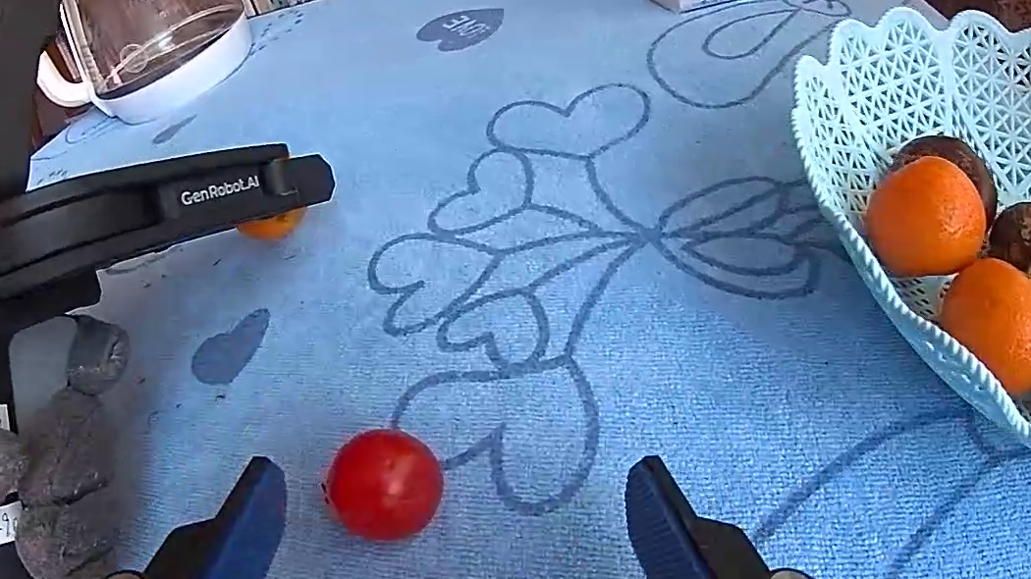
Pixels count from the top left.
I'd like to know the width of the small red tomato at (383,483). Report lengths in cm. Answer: 2.8 cm
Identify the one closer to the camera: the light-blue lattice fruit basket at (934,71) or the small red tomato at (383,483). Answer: the small red tomato
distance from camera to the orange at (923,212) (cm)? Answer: 12.7 cm
